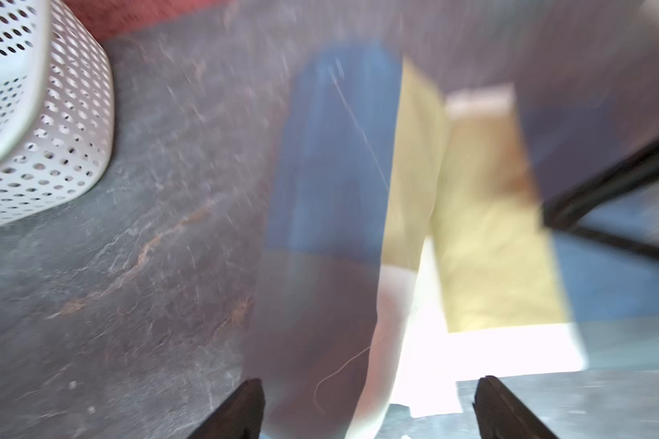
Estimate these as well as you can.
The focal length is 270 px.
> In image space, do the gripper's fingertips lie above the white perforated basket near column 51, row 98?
No
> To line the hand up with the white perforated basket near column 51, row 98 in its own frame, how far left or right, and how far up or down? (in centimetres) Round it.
Left by 26 centimetres and up by 8 centimetres
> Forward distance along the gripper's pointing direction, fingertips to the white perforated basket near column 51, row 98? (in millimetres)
184 millimetres
